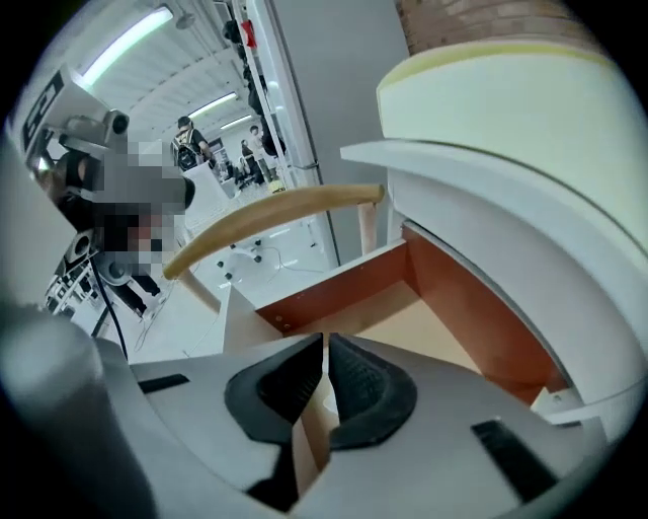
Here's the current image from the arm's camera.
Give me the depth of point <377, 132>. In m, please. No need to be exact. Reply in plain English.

Point <377, 132> has a depth from the camera of 0.48 m.

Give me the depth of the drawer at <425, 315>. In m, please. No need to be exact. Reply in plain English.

The drawer at <425, 315> has a depth from the camera of 0.24 m.

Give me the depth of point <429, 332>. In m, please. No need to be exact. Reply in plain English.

Point <429, 332> has a depth from the camera of 0.21 m.

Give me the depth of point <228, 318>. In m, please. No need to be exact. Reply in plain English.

Point <228, 318> has a depth from the camera of 0.15 m.

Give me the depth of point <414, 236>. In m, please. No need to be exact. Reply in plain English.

Point <414, 236> has a depth from the camera of 0.21 m.

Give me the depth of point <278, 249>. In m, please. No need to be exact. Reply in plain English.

Point <278, 249> has a depth from the camera of 1.43 m.

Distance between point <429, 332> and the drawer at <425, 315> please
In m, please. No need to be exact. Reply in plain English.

The real-world distance between point <429, 332> and the drawer at <425, 315> is approximately 0.03 m.

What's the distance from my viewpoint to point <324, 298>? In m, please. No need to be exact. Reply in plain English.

Along the camera's viewing axis, point <324, 298> is 0.26 m out.

